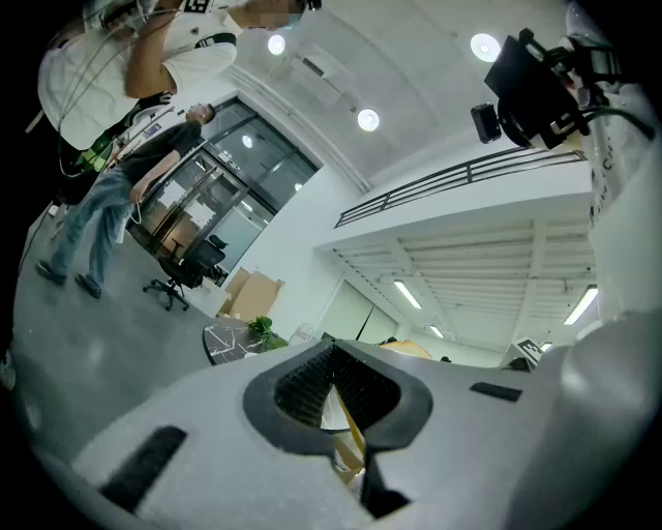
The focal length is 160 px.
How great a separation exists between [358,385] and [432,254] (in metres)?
2.797

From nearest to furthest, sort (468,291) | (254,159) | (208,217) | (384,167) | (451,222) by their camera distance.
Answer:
(451,222), (468,291), (208,217), (254,159), (384,167)

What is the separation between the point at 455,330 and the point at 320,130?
7341 mm

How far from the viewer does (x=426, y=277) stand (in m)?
2.914

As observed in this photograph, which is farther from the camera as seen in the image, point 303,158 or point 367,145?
point 303,158

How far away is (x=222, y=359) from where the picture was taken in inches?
13.86

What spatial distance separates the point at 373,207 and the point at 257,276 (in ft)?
9.620

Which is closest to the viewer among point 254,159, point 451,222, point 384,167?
point 451,222

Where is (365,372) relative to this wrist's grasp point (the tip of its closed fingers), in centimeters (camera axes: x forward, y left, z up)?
(-4.0, -1.0, -0.2)

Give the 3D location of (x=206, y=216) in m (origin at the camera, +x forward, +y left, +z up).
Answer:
(2.839, 2.756, 1.040)

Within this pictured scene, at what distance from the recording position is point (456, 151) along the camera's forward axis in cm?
233.5

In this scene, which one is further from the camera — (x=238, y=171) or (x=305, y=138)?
(x=305, y=138)

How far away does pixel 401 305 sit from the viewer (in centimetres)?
478.5

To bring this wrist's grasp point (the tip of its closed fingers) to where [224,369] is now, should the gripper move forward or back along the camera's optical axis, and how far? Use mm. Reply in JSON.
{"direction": "back", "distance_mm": 52}

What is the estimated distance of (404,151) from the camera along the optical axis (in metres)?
3.186

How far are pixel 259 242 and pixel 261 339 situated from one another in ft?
9.530

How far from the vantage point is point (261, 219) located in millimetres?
3530

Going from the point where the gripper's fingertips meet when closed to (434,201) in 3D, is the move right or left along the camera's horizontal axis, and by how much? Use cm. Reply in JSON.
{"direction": "right", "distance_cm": 128.2}

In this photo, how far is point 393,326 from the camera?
5624 mm

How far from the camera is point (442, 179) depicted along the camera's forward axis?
1987 mm

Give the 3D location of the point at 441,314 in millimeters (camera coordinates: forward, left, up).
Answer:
(3694, -3039, -1394)

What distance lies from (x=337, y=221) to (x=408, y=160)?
2.443 meters

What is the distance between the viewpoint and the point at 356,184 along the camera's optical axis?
4522 mm

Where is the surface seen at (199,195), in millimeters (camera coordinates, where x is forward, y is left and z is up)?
(2698, 2938, 1533)

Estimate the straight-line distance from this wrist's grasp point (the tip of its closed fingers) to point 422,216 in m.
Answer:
2.008

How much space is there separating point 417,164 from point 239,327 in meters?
4.603
